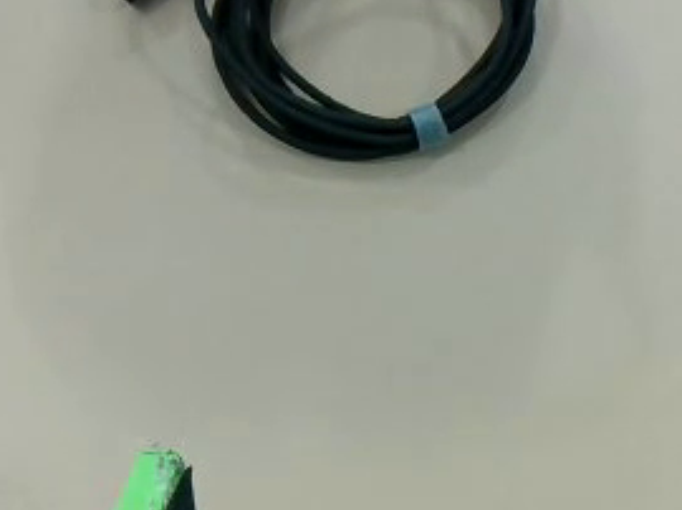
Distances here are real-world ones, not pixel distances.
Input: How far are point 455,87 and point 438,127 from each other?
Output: about 2.0 centimetres
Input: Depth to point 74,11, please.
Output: about 38.7 centimetres
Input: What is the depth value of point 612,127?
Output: about 35.8 centimetres
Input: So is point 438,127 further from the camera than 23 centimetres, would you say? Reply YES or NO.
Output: YES
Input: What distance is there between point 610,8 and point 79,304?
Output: about 25.0 centimetres
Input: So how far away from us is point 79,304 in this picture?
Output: about 34.8 centimetres
